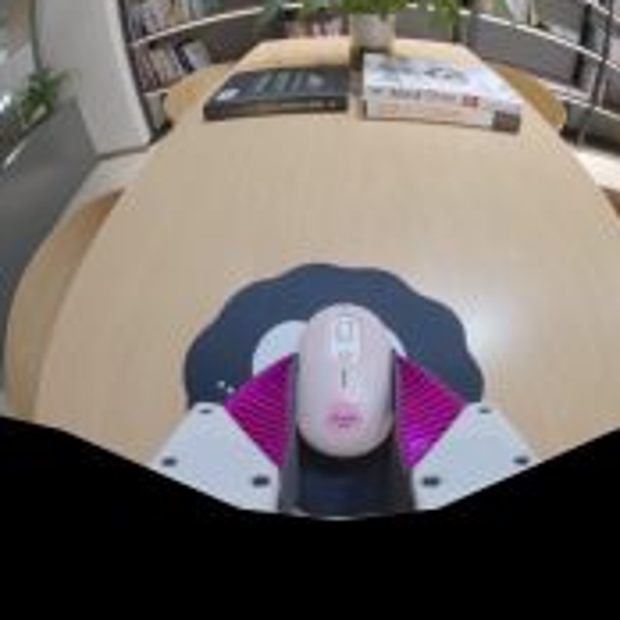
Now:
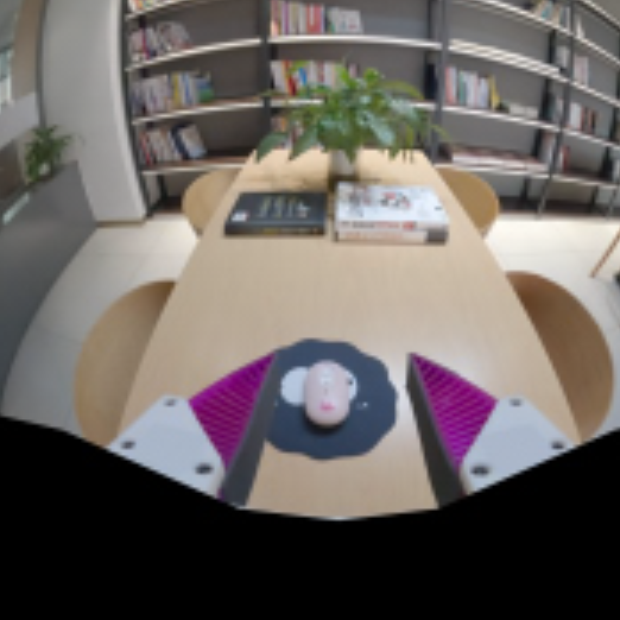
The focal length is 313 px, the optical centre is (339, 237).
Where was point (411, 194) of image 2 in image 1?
[465, 70]
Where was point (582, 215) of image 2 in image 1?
[619, 156]
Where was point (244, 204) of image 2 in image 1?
[234, 83]
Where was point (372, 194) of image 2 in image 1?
[412, 65]
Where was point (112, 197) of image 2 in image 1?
[113, 126]
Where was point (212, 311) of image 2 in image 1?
[162, 221]
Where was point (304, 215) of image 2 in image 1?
[317, 86]
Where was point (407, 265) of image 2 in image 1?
[473, 153]
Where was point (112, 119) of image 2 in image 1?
[109, 45]
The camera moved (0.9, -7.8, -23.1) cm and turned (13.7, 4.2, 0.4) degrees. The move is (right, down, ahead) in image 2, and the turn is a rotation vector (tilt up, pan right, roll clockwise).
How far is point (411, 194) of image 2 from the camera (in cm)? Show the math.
In image 1: (465, 70)
Lens distortion: too large to triangulate
Estimated depth ≈ 81.5 cm
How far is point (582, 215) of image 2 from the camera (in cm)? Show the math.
In image 1: (619, 156)
Lens distortion: too large to triangulate
Estimated depth ≈ 238.1 cm
